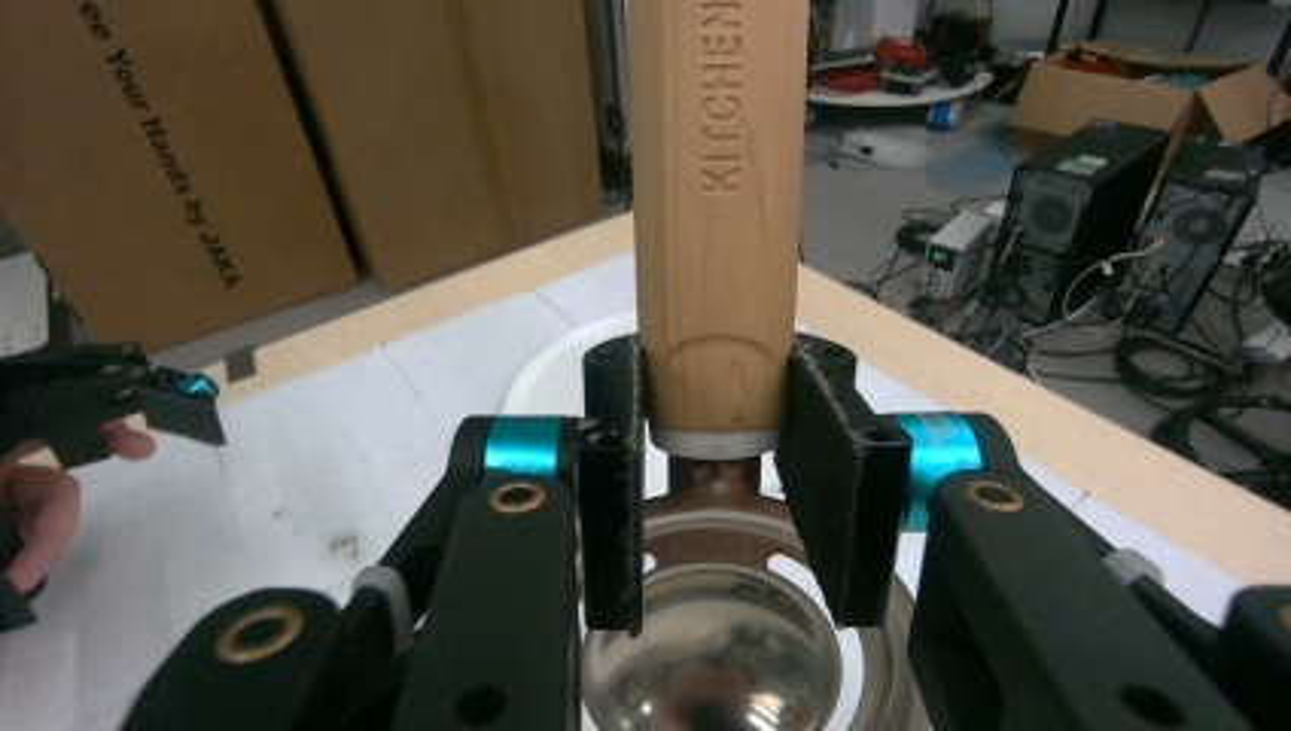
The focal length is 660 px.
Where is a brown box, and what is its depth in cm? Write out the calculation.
Location: (446, 83)
Edges: (325, 149), (585, 62)
Size in the image = sqrt((585 - 325)**2 + (149 - 62)**2) = 274 px
Real size ~ 73.5 cm
Distance = focal length * real size / size in the image = 660 * 73.5 / 274 = 177.0 cm
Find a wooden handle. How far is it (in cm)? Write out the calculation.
Location: (720, 50)
Edges: (637, 229), (796, 229)
Size in the image = 796 - 637 = 159 px
Real size ~ 2.3 cm
Distance = focal length * real size / size in the image = 660 * 2.3 / 159 = 9.5 cm
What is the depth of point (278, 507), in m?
0.382
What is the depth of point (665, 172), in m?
0.092
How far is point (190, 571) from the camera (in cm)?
35.0
